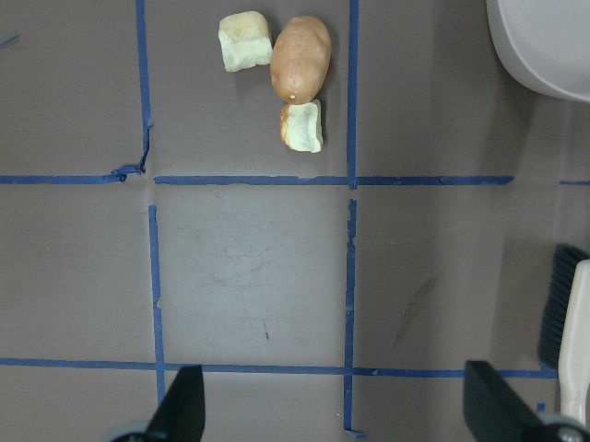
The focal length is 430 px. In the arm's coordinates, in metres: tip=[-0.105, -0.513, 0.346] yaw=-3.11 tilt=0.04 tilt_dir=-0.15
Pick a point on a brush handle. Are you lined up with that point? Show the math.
Brush handle: at (574, 354)
Spot straight below the gripper: (322, 239)
Offset right in the picture ~ 0.268 m
Offset up in the picture ~ -0.121 m
Picture right, in the arm's axes = (cos(yaw), sin(yaw)) = (cos(-3.11), sin(-3.11)) = (-1.000, -0.032)
Picture up, in the arm's axes = (-sin(yaw), cos(yaw)) = (0.032, -1.000)
Move = offset right * picture right + offset up * picture up = 0.268 * (-1.000, -0.032) + (-0.121) * (0.032, -1.000) = (-0.272, 0.112) m
Goal = tip + move = (-0.105, -0.513) + (-0.272, 0.112) = (-0.377, -0.401) m
Length of the move = sqrt((-0.272)**2 + 0.112**2) = 0.294 m
Lined up (within 0.02 m)? 0.294 >= 0.02, so no
